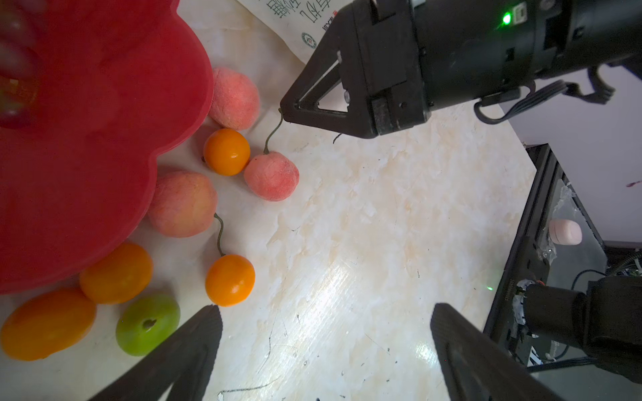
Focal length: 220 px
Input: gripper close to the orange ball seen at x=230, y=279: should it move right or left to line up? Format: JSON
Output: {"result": "left"}
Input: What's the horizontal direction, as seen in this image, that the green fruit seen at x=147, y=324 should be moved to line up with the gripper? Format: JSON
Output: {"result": "right"}
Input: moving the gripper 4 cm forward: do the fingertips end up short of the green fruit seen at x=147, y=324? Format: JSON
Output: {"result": false}
